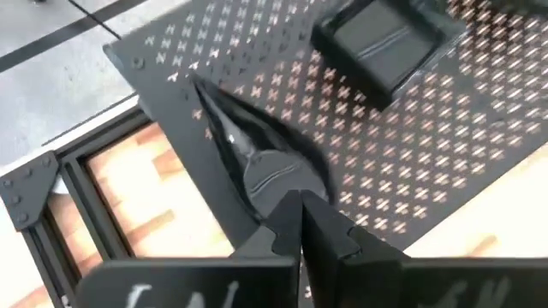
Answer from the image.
Give me the range from the camera to the point at x=504, y=228.
A: 14.6 cm
B: 29.6 cm
=> B: 29.6 cm
What's the range from the camera to the dark plate at x=258, y=154?
A: 10.8 cm
B: 16.0 cm
C: 23.8 cm
D: 7.3 cm
=> B: 16.0 cm
Judging by depth only, is the point at x=323, y=247 nearer to the viewer than the point at x=187, y=148?
A: Yes
B: No
=> A: Yes
Estimate, in the real 3D scene, the distance from the dark plate at x=258, y=154 to the point at x=455, y=103.
A: 7.9 cm
B: 2.6 cm
C: 13.6 cm
D: 4.5 cm
=> C: 13.6 cm
Tell me the distance from the viewpoint to the point at x=208, y=39.
A: 19.0 cm
B: 40.2 cm
=> A: 19.0 cm
How far are the point at x=395, y=230 and the point at x=351, y=26 from each other?
A: 38.3 cm
B: 12.4 cm
C: 21.8 cm
D: 7.1 cm
=> B: 12.4 cm
